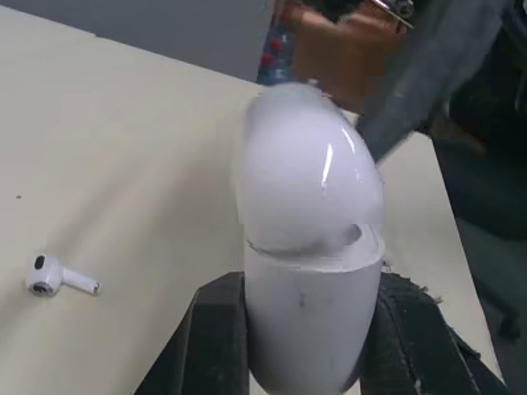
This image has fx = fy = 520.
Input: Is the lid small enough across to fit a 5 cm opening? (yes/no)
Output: Yes
